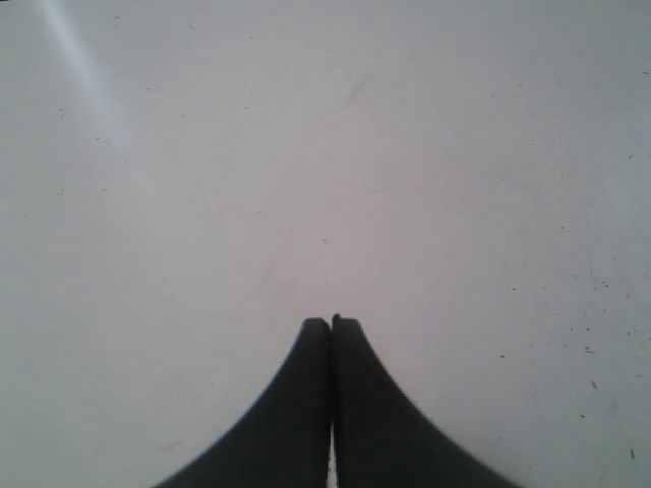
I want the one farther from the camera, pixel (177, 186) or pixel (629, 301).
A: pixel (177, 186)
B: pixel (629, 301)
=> A
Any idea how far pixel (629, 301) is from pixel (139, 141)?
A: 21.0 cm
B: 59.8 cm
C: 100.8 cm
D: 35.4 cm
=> D
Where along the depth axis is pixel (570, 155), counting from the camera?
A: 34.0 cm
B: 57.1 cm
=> A
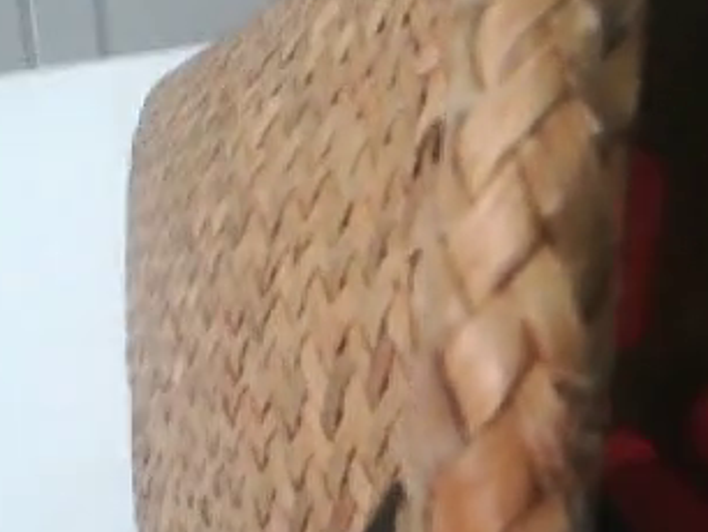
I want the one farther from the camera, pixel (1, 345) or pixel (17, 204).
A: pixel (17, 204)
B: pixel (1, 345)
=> A
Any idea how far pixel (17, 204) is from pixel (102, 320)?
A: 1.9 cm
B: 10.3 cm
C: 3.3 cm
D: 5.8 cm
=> B
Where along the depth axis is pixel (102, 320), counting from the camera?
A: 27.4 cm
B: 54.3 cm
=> B
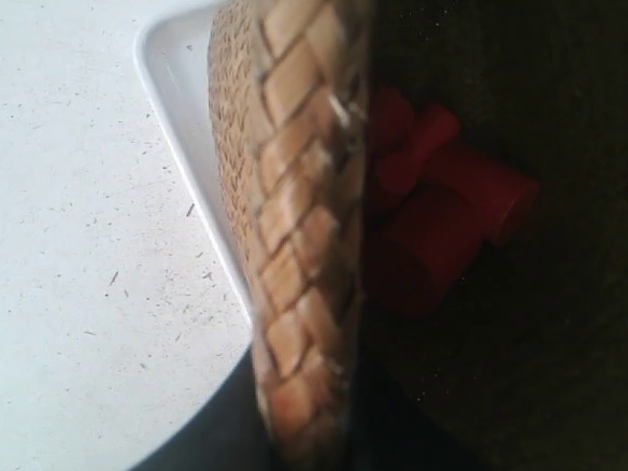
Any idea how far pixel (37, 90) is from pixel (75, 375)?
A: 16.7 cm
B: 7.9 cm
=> A
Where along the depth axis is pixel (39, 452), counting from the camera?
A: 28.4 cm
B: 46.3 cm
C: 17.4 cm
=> A
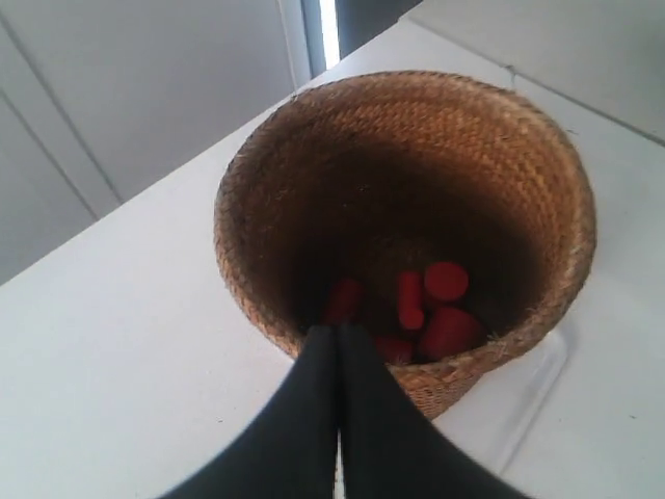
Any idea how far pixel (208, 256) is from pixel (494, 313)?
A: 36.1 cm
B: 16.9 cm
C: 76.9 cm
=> A
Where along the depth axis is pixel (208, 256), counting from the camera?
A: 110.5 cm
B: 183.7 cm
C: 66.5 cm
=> C
